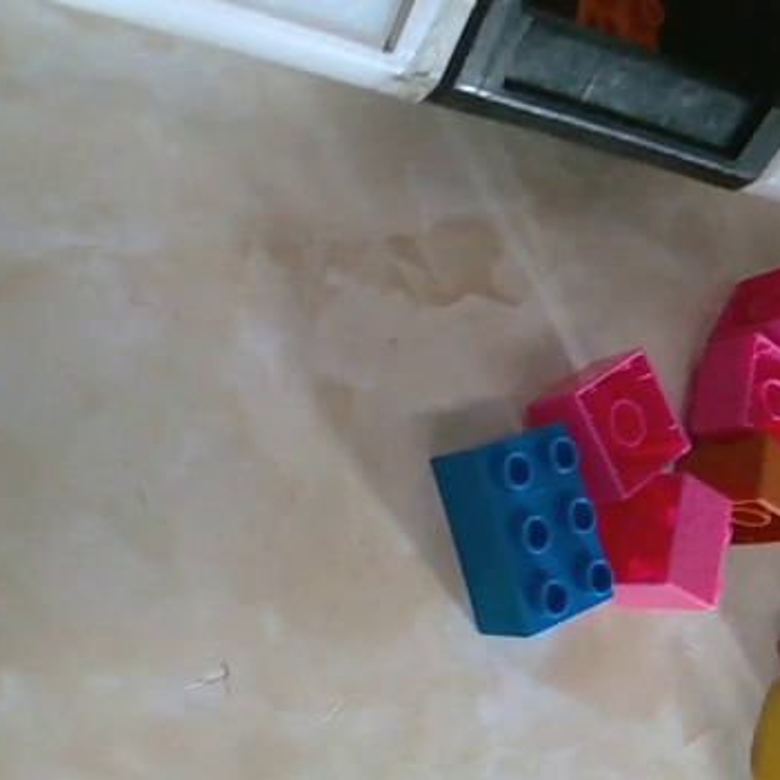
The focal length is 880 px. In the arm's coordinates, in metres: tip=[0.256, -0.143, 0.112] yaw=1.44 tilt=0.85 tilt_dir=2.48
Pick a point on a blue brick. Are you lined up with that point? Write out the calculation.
Blue brick: pixel (525, 532)
Where the gripper would land if it went straight down: (73, 669)
Error right in the picture ≈ 0.099 m
Error up in the picture ≈ 0.031 m
Picture right, in the arm's axes = (cos(yaw), sin(yaw)) = (cos(1.44), sin(1.44)) = (0.130, 0.991)
Picture up, in the arm's axes = (-sin(yaw), cos(yaw)) = (-0.991, 0.130)
Move = error right · picture right + error up · picture up = 0.099 · (0.130, 0.991) + 0.031 · (-0.991, 0.130) = (-0.018, 0.102) m
Goal = tip + move = (0.256, -0.143) + (-0.018, 0.102) = (0.238, -0.041) m
Length of the move = √((-0.018)² + 0.102²) = 0.104 m
Lined up (within 0.02 m)? 0.104 ≥ 0.02, so no
